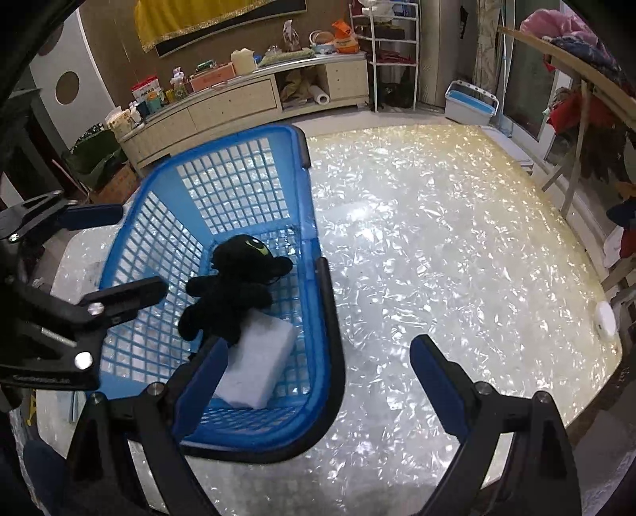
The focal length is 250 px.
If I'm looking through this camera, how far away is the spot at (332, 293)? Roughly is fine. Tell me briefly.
In camera coordinates, the spot at (332, 293) has a depth of 0.11 metres.

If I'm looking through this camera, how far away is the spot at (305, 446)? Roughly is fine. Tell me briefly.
In camera coordinates, the spot at (305, 446) has a depth of 0.08 metres.

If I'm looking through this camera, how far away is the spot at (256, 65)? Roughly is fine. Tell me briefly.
In camera coordinates, the spot at (256, 65) has a depth of 0.97 metres.

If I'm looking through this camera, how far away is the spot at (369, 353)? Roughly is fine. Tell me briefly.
In camera coordinates, the spot at (369, 353) has a depth of 0.21 metres.

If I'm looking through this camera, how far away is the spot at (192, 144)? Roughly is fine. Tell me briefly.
In camera coordinates, the spot at (192, 144) has a depth of 1.26 metres.

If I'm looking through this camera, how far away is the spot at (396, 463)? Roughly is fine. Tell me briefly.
In camera coordinates, the spot at (396, 463) has a depth of 0.15 metres.

